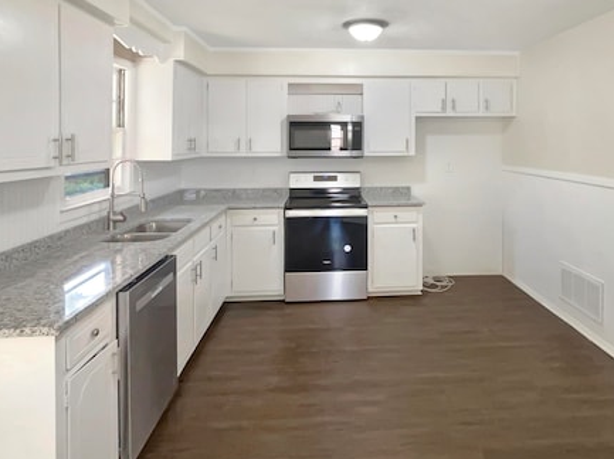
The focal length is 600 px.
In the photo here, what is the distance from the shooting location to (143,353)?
2826mm

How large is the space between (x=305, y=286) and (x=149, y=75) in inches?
88.9

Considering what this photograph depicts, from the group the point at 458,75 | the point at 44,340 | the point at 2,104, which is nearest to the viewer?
the point at 44,340

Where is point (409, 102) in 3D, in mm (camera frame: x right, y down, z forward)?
(1034, -1279, 6014)

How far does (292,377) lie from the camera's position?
3.82m

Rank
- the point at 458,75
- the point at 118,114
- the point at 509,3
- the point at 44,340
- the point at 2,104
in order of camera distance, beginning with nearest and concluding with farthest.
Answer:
1. the point at 44,340
2. the point at 2,104
3. the point at 509,3
4. the point at 118,114
5. the point at 458,75

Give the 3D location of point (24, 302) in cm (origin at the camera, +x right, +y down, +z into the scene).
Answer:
(-100, 26, 221)

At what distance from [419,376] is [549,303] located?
2070 mm

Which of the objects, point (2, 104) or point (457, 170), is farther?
point (457, 170)

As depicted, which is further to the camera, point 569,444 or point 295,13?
point 295,13

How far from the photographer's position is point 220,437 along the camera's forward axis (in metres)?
3.05

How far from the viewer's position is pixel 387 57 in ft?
19.2

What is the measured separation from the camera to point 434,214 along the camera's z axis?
6.56 metres

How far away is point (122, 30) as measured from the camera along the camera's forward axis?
13.1ft

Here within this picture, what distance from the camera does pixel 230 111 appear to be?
5.97 m

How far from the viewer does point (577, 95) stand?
462 cm

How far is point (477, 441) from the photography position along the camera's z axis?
289 centimetres

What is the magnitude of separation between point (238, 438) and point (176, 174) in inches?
141

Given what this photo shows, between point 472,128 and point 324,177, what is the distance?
1761mm

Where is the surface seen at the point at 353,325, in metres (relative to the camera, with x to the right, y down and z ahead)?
(0.39, 0.79, 4.90)

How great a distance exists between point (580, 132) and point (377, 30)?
1.77 m

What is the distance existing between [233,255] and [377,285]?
4.60 feet
